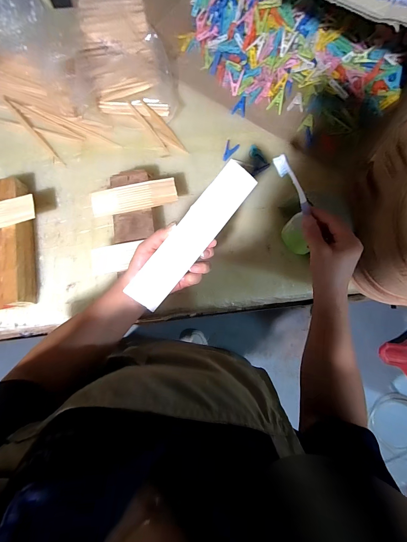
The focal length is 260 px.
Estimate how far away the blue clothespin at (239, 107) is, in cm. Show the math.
Endpoints: (242, 96), (242, 117)
Real size: about 5.4 cm
Size in the image = 117 - 96 = 21 px
Distance from the camera = focal length * real size / size in the image = 260 * 5.4 / 21 = 66.9 cm
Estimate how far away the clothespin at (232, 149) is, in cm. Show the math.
Endpoints: (229, 140), (222, 159)
Real size: about 5.0 cm
Size in the image = sqrt((229 - 222)^2 + (159 - 140)^2) = 20 px
Distance from the camera = focal length * real size / size in the image = 260 * 5.0 / 20 = 65.0 cm
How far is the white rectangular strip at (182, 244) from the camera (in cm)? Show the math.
Endpoints: (245, 169), (136, 302)
Real size: about 24.6 cm
Size in the image = sqrt((245 - 136)^2 + (302 - 169)^2) = 172 px
Distance from the camera = focal length * real size / size in the image = 260 * 24.6 / 172 = 37.2 cm
